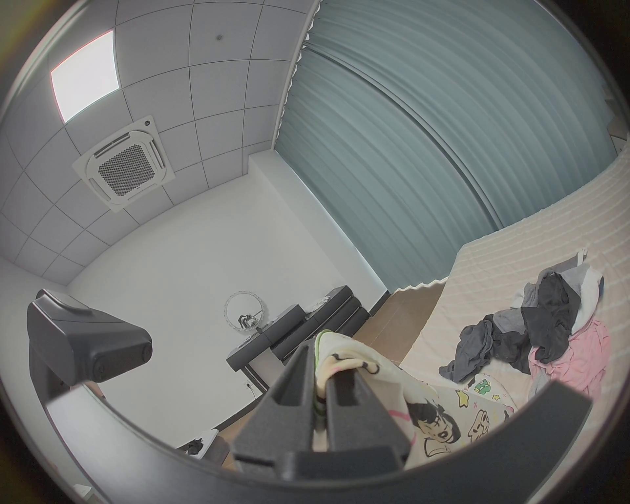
<question>At what distance from the camera does point x=377, y=169 appear? Give it in cm. Tell me briefly.</question>
<answer>151 centimeters from the camera.</answer>
<question>Which sits further from the lens, point x=408, y=152 or point x=290, y=276? Answer in a sentence.</question>
<answer>Point x=290, y=276 is the farther one.</answer>
<question>How far does point x=175, y=291 lie from the point of view of this shot? Give it in cm. Answer in a sentence.</question>
<answer>The camera is 176 centimeters from point x=175, y=291.</answer>
<question>How far do you reckon point x=377, y=169 is from point x=175, y=291? Give it in cm. Tell me briefly.</question>
<answer>roughly 274 centimeters</answer>
<question>Say the depth of point x=357, y=256. Give it in cm. Tell me briefly.</question>
<answer>233 centimeters.</answer>
<question>Estimate the camera's range to point x=317, y=175. Give it in cm. Tell me briefly.</question>
<answer>218 centimeters, roughly.</answer>
<question>How far is point x=328, y=272 from me, looking through this camera? Give it in cm. Answer in a sentence.</question>
<answer>Its depth is about 235 centimeters.</answer>
